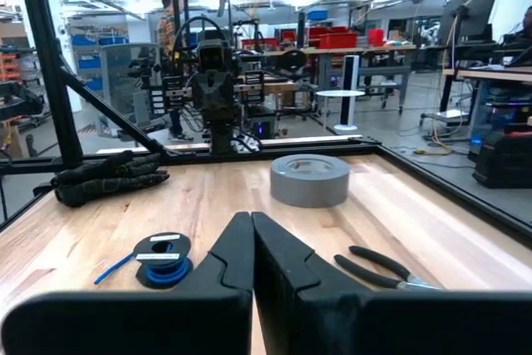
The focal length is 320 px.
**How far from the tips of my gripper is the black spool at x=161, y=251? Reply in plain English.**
The distance from the fingertips to the black spool at x=161, y=251 is 0.296 m.

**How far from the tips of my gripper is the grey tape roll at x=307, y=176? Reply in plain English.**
The distance from the fingertips to the grey tape roll at x=307, y=176 is 0.428 m.

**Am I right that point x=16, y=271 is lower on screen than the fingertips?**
Yes.

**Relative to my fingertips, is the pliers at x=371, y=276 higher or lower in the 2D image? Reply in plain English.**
The pliers at x=371, y=276 is lower in the 2D image.

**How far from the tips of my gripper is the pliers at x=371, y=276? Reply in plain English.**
The distance from the fingertips to the pliers at x=371, y=276 is 0.297 m.

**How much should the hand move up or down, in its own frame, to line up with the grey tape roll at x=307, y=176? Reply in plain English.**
The TCP, moving up or down in the gripper's own frame to center on the grey tape roll at x=307, y=176, needs to go 0.126 m down.

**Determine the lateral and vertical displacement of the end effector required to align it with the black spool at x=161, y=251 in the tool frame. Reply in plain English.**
To line the gripper up with the black spool at x=161, y=251 in its own frame, it should move 0.082 m left and 0.164 m down.

